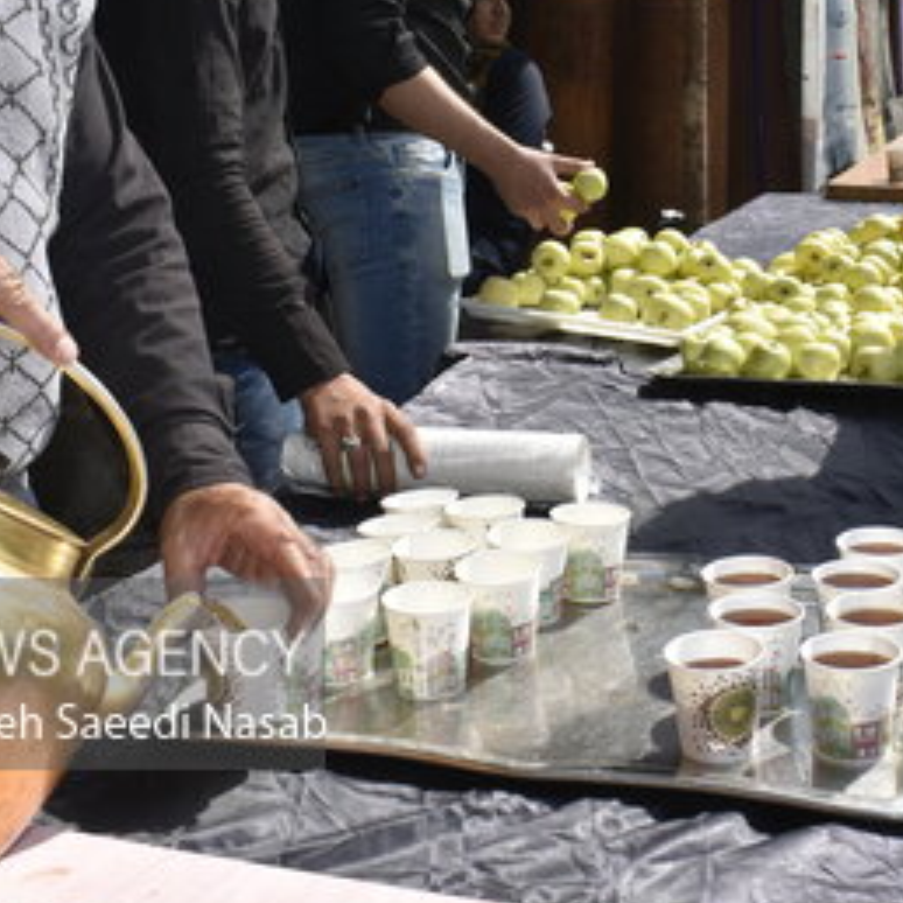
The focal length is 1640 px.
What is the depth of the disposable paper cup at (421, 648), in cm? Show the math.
Endpoints: (427, 579), (427, 702)
Real size ≈ 11.5 cm
Size in the image = 702 − 579 = 123 px
Distance = focal length × real size / size in the image = 1640 × 11.5 / 123 = 153.3 cm
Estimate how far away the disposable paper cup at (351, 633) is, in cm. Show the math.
Endpoints: (353, 574), (348, 692)
Real size ≈ 11.1 cm
Size in the image = √((353 − 348)² + (692 − 574)²) = 118 px
Distance = focal length × real size / size in the image = 1640 × 11.1 / 118 = 154.3 cm
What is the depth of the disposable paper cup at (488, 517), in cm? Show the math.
Endpoints: (443, 517), (525, 512)
Real size ≈ 9.2 cm
Size in the image = √((525 − 443)² + (517 − 512)²) = 82 px
Distance = focal length × real size / size in the image = 1640 × 9.2 / 82 = 184.0 cm
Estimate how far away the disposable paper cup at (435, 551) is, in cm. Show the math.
Endpoints: (393, 552), (478, 547)
Real size ≈ 8.7 cm
Size in the image = √((478 − 393)² + (552 − 547)²) = 85 px
Distance = focal length × real size / size in the image = 1640 × 8.7 / 85 = 167.9 cm
